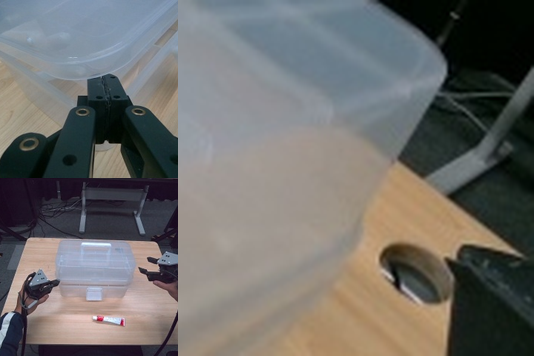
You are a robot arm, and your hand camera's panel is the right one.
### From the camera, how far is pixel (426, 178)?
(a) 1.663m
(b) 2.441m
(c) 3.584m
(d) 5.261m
(a)

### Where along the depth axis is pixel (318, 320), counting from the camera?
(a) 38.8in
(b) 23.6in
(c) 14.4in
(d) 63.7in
(c)

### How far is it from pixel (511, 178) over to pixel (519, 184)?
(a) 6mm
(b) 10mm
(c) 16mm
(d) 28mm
(d)

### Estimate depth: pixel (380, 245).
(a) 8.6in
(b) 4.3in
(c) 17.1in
(c)

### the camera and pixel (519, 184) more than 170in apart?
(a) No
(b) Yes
(a)

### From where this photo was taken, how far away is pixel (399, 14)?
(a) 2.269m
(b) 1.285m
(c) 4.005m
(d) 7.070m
(a)

